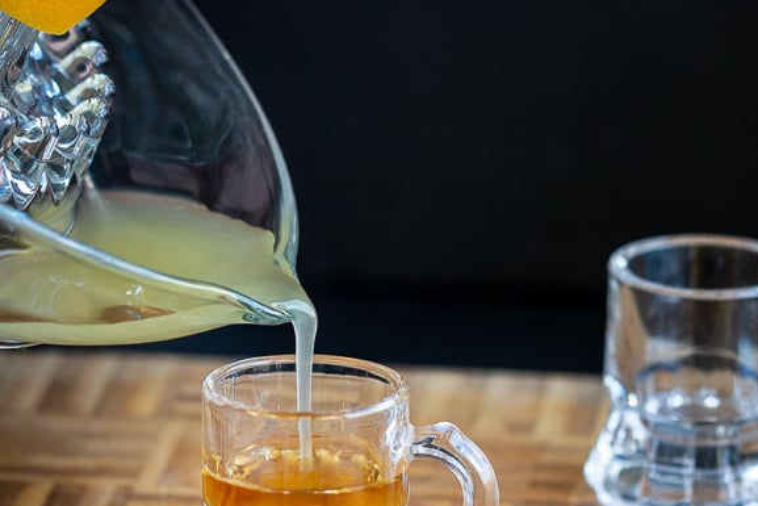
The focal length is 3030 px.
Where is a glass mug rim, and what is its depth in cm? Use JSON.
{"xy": [319, 367], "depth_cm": 59.2}
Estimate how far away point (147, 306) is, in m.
0.546
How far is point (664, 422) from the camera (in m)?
0.650
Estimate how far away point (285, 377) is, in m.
0.589
